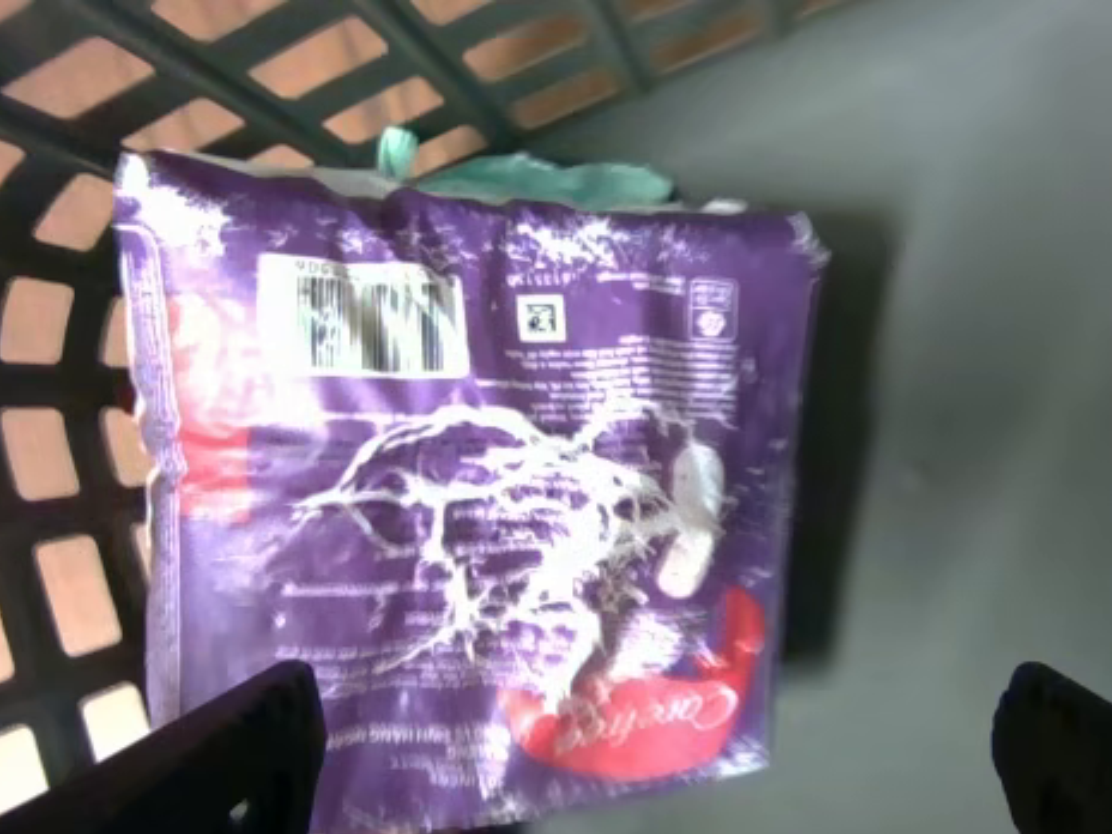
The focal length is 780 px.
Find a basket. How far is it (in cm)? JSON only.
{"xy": [3, 288], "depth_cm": 16.3}
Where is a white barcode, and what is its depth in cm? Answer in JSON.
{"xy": [363, 315], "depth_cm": 12.8}
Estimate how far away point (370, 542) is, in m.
0.135
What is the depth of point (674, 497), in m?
0.144
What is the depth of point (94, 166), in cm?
15.9
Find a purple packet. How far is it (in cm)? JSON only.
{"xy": [470, 480], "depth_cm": 13.7}
